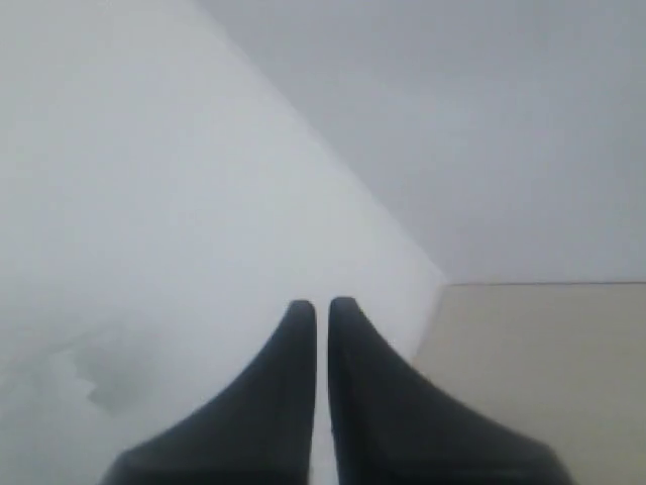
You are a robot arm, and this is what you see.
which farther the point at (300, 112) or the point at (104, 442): The point at (300, 112).
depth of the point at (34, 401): 34.1 centimetres.
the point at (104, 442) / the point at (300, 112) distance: 34.5 centimetres.
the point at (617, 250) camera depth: 46.3 centimetres.
